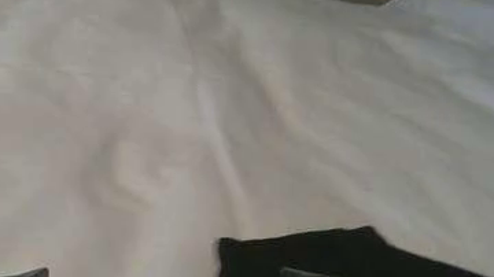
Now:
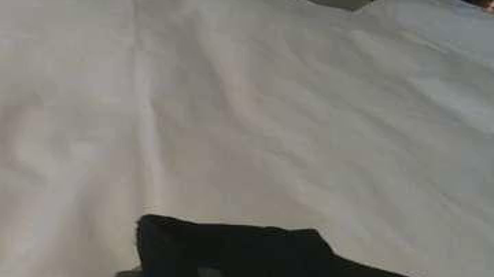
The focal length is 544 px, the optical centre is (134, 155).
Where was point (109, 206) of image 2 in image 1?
[205, 221]
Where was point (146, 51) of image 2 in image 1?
[203, 77]
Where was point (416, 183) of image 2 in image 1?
[454, 181]
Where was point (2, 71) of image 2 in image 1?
[89, 109]
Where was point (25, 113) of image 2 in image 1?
[118, 145]
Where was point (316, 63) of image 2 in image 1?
[353, 72]
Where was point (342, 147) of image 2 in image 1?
[386, 153]
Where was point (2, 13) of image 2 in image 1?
[73, 52]
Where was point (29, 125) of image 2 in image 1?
[125, 156]
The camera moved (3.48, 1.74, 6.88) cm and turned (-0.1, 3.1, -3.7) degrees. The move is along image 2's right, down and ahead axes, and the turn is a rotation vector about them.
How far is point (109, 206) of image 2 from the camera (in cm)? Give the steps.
Match in image 1: (205, 221)
Lens distortion: small
With the camera's turn undone = (205, 221) rotated by (0.1, -3.1, 3.7) degrees = (171, 223)
Shift in x = 171 - 109 = 62 px
Pixels from centre = 171 - 134 = 37 px
Depth = (focal length * move right - pixels from centre * move ahead) / shift = (544 * 3.48 - 37 * 6.88) / 62 = (1893.12 - 254.56) / 62 = 1638.56 / 62 = 26.4 cm
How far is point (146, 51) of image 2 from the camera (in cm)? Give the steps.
Match in image 1: (203, 77)
Lens distortion: small
With the camera's turn undone = (203, 77) rotated by (0.1, -3.1, 3.7) degrees = (178, 80)
Shift in x = 178 - 146 = 32 px
Pixels from centre = 178 - 134 = 44 px
Depth = (focal length * move right - pixels from centre * move ahead) / shift = (544 * 3.48 - 44 * 6.88) / 32 = (1893.12 - 302.72) / 32 = 1590.4 / 32 = 49.7 cm
